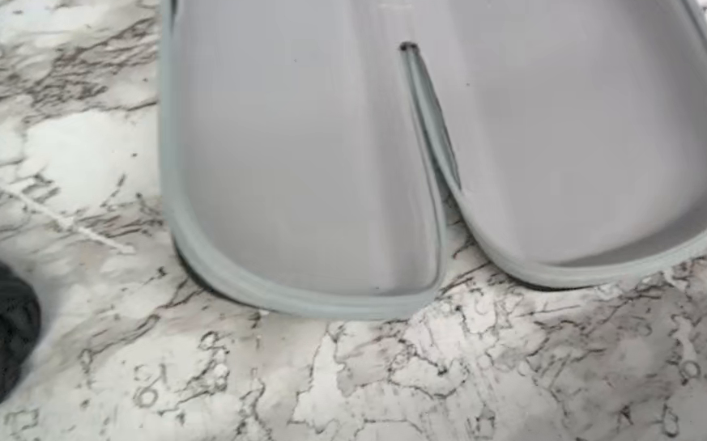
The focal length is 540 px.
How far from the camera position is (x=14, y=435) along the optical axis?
147 mm

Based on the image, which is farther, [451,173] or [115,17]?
[115,17]

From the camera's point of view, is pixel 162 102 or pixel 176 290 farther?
pixel 176 290

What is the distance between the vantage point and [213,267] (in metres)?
0.12

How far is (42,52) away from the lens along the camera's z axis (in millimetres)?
219

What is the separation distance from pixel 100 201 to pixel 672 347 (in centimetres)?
18.5

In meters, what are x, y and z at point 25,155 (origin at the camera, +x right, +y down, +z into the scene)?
(-0.104, -0.017, 0.195)

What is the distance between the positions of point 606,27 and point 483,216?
74 mm

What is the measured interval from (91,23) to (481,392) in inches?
7.40

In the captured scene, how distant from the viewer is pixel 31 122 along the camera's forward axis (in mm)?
202

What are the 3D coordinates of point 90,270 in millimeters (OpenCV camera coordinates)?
(-78, 16, 173)

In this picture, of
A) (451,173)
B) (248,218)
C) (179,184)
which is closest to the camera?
(179,184)

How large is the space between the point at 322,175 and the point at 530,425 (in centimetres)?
9.5

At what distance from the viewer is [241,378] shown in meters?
0.15

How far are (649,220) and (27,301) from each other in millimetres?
173

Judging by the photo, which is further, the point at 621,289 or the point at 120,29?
the point at 120,29

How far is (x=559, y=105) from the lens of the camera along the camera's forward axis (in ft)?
0.61

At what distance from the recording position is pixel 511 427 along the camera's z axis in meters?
0.14

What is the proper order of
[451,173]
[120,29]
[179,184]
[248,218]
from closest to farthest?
[179,184]
[248,218]
[451,173]
[120,29]

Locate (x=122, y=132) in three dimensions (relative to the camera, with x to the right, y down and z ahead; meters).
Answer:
(-0.076, -0.025, 0.200)

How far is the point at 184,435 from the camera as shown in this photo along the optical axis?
14.6 centimetres

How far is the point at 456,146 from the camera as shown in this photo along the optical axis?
7.38 inches

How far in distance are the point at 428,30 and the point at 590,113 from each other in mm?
69
